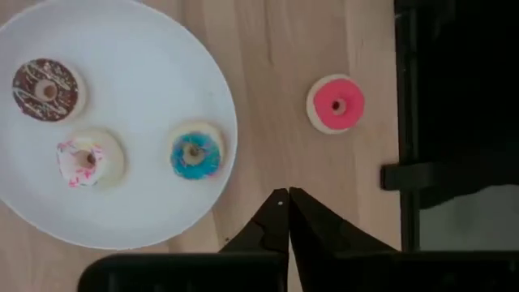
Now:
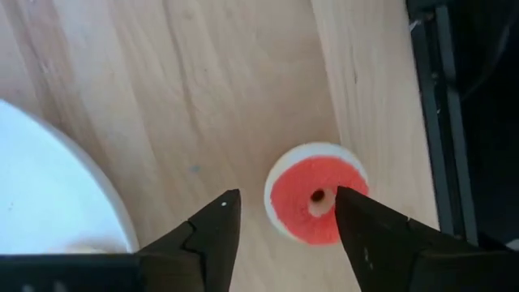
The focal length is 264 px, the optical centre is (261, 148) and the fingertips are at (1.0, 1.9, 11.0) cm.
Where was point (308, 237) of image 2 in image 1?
[332, 126]
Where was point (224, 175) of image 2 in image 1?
[282, 90]
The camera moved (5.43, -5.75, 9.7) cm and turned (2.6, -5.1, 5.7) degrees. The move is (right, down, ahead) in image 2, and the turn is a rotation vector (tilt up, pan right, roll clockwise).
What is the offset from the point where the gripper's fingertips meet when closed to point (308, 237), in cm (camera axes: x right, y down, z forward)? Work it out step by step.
In image 1: (332, 126)
Lens distortion: small
Corrected for the turn = (332, 126) rotated by (-2.6, 5.1, -5.7) degrees = (356, 129)
Parallax in y = 129 - 237 = -108 px
Pixels from centre = 129 - 148 = -19 px
Depth = (focal length * move down - pixels from centre * move ahead) / parallax = (264 * (-5.75) - (-19) * 9.7) / (-108) = (-1518 - (-184.3)) / (-108) = -1333.7 / (-108) = 12.3 cm
Right of the camera = (x - centre x) * depth / focal length = (308 - 261) * 12.3 / 264 = 2.2 cm
Down from the camera = (y - centre y) * depth / focal length = (237 - 148) * 12.3 / 264 = 4.1 cm
Offset = (right, down, depth) - fingertips = (2.2, 4.1, 12.3) - (1.0, 1.9, 11.0) = (1.2, 2.2, 1.3) cm
Between the fingers? no
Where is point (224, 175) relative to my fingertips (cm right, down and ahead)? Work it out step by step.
In image 1: (282, 90)
Lens distortion: small
Corrected for the turn = (282, 90) rotated by (-2.6, 5.1, -5.7) degrees = (300, 99)
Parallax in x = 300 - 224 = 76 px
Pixels from centre = 300 - 261 = 39 px
Depth = (focal length * move right - pixels from centre * move ahead) / parallax = (264 * 5.43 - 39 * 9.7) / 76 = (1433.52 - 378.3) / 76 = 1055.22 / 76 = 13.9 cm
Right of the camera = (x - centre x) * depth / focal length = (224 - 261) * 13.9 / 264 = -1.9 cm
Down from the camera = (y - centre y) * depth / focal length = (175 - 148) * 13.9 / 264 = 1.4 cm
Offset = (right, down, depth) - fingertips = (-1.9, 1.4, 13.9) - (1.0, 1.9, 11.0) = (-2.9, -0.5, 2.9) cm
Between the fingers? no
